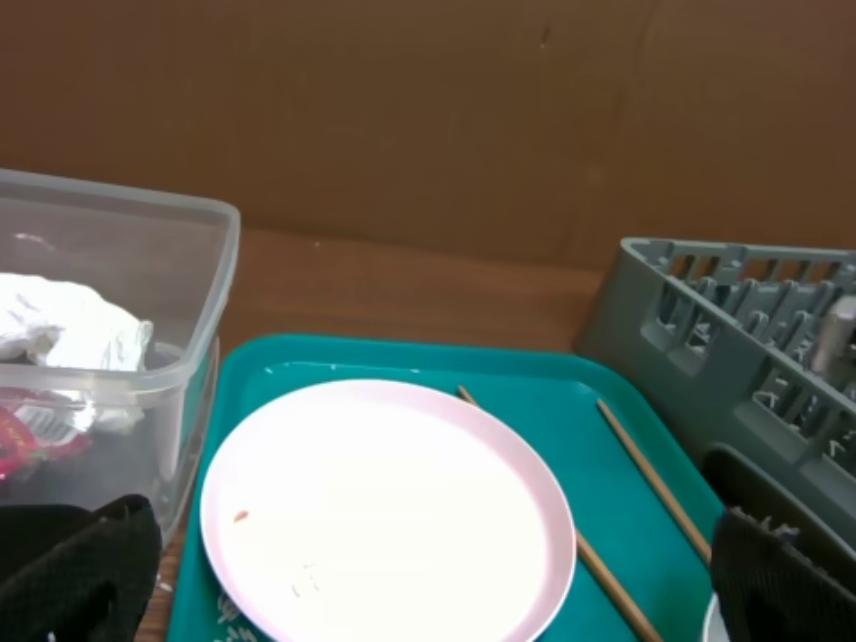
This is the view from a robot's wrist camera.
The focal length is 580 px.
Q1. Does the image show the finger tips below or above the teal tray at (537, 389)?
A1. Below.

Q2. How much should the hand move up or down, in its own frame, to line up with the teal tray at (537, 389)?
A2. Down by 16.7 centimetres.

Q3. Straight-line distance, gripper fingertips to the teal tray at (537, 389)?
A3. 35.4 centimetres.

